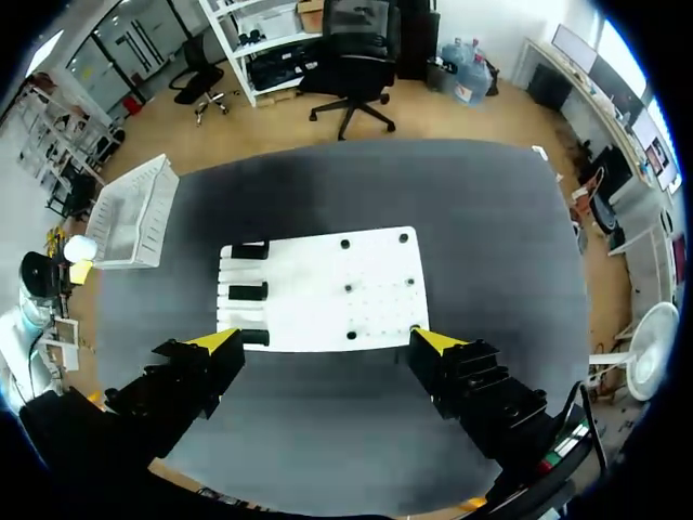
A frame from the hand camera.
Q: How long would a straight line from the board at (x=326, y=286) to point (x=431, y=134) be in metres? Number only.
A: 1.439
Q: Of the board at (x=326, y=286) and point (x=157, y=237), which sits deeper in the scene?
A: point (x=157, y=237)
Q: What's the depth to point (x=246, y=166) in metres? Number only.
A: 0.401
Q: What is the depth value of point (x=380, y=153) in metres? Number only.
A: 0.366
Q: Which object lies further away from the lens, point (x=218, y=239) or point (x=357, y=311)?
A: point (x=218, y=239)
Q: What distance separates point (x=218, y=239) from point (x=246, y=166) in metres? Number only.
A: 0.155
Q: Work out how far point (x=399, y=118) is from the camera's viewpoint. Report lengths in metres. Number only.
A: 1.349
Q: What depth would a depth sensor at the camera report for point (x=431, y=134) in metres? Number only.
A: 1.279
